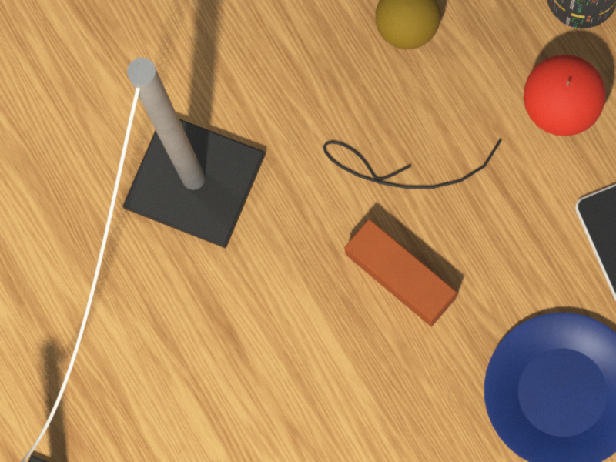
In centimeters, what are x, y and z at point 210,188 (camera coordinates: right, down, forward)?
(-9.9, -4.4, 196.6)

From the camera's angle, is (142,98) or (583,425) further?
(583,425)

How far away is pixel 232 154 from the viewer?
1972 mm

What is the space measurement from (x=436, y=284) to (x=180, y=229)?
269 millimetres

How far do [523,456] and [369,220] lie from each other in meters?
0.278

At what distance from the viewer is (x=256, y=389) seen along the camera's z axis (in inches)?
76.26

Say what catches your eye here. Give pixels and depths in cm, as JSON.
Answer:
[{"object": "plate", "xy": [555, 389], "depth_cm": 191.7}, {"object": "ball", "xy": [407, 21], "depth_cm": 194.0}]

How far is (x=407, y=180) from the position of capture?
1.972 metres

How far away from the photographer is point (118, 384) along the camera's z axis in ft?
6.383

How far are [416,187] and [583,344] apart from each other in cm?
23.1

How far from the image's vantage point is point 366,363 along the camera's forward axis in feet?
6.354

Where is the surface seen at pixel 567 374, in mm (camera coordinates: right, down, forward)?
(258, 143, 1920)

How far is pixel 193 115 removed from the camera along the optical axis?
1.998 meters

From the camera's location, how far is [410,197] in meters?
1.968

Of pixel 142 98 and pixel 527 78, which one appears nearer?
pixel 142 98

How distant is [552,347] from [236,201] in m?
0.350

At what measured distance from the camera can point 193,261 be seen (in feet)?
6.453
